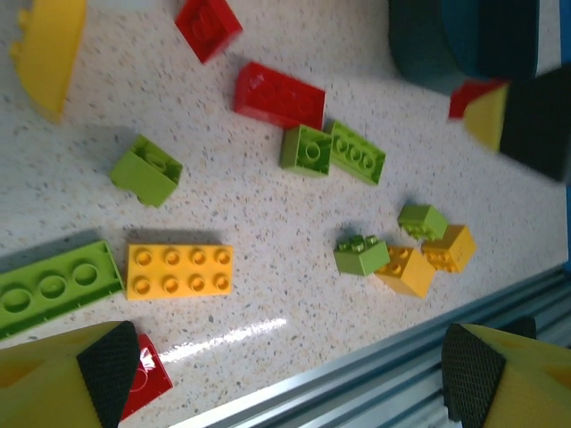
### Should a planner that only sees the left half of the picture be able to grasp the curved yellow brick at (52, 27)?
Yes

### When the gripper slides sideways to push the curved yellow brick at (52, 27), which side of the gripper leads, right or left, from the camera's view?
Left

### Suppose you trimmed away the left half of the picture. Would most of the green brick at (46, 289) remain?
No

